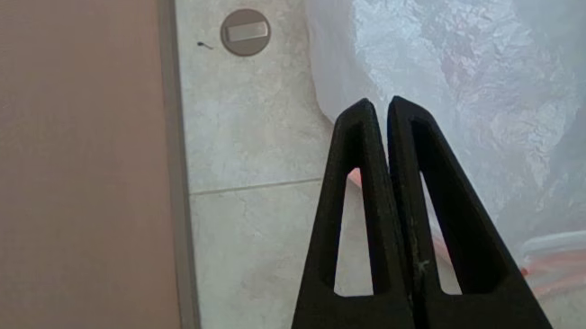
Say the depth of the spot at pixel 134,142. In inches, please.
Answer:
Along the camera's viewing axis, the spot at pixel 134,142 is 20.7 in out.
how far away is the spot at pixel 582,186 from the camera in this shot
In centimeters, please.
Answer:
In this image, the depth of the spot at pixel 582,186 is roughly 57.6 cm.
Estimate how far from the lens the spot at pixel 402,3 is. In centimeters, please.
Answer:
Seen from the camera, the spot at pixel 402,3 lies at a depth of 52.3 cm.
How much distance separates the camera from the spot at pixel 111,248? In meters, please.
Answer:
Measured from the camera, the spot at pixel 111,248 is 0.455 m away.
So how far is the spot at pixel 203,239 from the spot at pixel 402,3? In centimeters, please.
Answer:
The spot at pixel 203,239 and the spot at pixel 402,3 sit about 32.8 cm from each other.
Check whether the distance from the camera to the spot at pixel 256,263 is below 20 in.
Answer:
No
